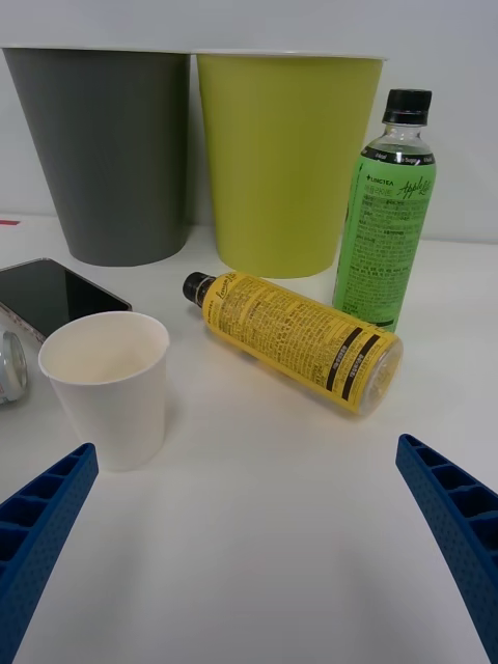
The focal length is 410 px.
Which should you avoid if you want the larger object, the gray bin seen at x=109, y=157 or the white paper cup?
The white paper cup.
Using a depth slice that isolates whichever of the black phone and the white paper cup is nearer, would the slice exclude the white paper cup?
No.
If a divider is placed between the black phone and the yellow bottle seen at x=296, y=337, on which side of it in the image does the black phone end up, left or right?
Left.
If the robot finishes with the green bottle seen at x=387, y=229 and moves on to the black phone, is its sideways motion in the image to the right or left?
Left.
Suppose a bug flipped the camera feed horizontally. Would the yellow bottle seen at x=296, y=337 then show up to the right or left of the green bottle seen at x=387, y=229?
Right.
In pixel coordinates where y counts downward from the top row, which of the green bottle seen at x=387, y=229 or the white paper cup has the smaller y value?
The green bottle.
